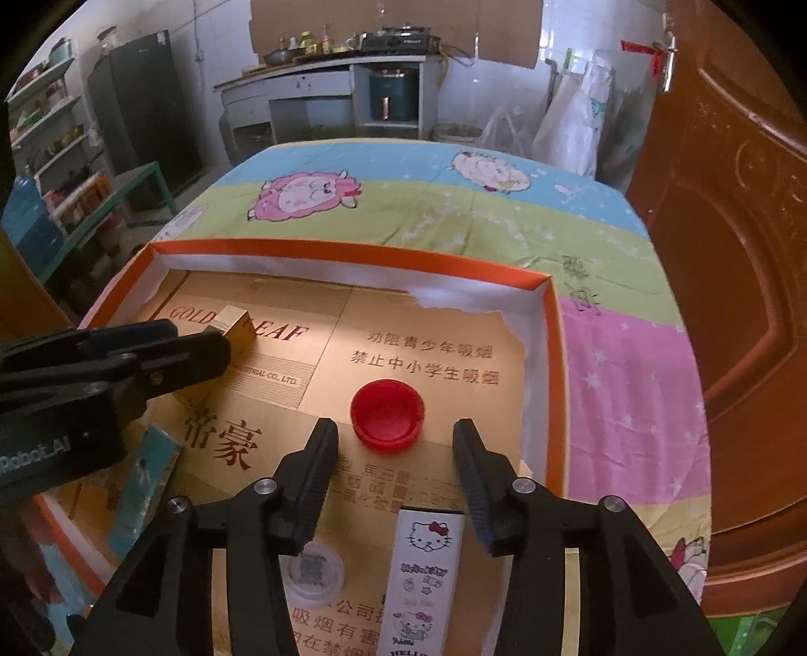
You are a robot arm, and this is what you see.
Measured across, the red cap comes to 0.030 metres.
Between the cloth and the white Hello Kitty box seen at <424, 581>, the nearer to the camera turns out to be the white Hello Kitty box.
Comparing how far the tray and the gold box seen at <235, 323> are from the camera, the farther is the gold box.
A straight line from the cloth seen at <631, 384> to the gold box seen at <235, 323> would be 0.229 metres long.
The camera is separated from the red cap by 0.132 metres.
